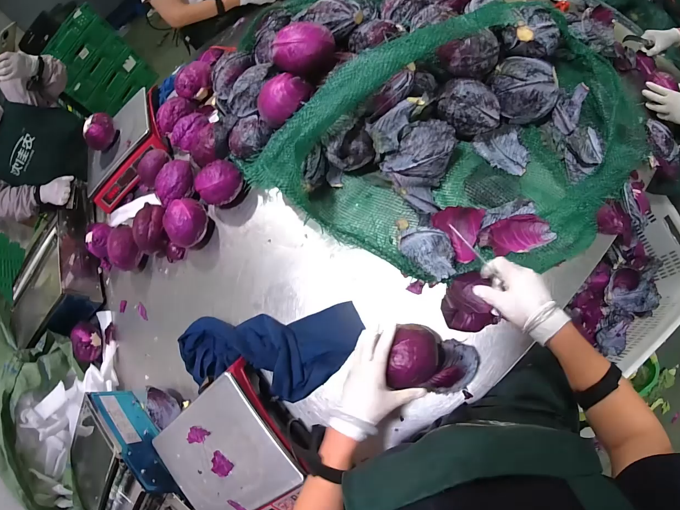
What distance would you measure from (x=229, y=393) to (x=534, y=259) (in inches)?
21.90

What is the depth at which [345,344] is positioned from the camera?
57.2cm

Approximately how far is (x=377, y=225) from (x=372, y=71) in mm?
269

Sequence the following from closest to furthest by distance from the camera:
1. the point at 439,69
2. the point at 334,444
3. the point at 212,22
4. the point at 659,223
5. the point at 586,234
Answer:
the point at 334,444, the point at 586,234, the point at 439,69, the point at 659,223, the point at 212,22

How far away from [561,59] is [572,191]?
1.194 ft

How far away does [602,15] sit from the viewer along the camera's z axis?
498 millimetres

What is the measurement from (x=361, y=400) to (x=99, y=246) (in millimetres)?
815

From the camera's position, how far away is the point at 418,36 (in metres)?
0.442

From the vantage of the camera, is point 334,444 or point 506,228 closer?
point 334,444

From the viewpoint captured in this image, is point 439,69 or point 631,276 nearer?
point 439,69

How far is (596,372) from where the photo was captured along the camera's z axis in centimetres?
29.6

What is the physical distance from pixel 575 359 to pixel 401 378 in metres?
0.240

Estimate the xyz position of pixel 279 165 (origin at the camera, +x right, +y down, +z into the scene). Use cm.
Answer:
(-10.5, -14.9, 55.1)

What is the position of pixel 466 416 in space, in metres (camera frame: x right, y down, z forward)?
(0.190, 0.257, 0.463)

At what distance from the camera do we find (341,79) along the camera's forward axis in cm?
48.7

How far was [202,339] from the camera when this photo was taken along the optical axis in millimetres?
647

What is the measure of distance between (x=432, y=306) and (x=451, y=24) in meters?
0.472

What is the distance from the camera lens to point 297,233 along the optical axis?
0.653m

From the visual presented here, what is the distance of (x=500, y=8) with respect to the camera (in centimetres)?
42.8

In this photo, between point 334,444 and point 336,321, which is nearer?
point 334,444

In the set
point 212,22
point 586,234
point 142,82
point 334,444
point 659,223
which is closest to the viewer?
point 334,444

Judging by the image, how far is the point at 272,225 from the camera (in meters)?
0.675

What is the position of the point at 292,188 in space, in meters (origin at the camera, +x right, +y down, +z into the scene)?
(-0.079, -0.107, 0.543)
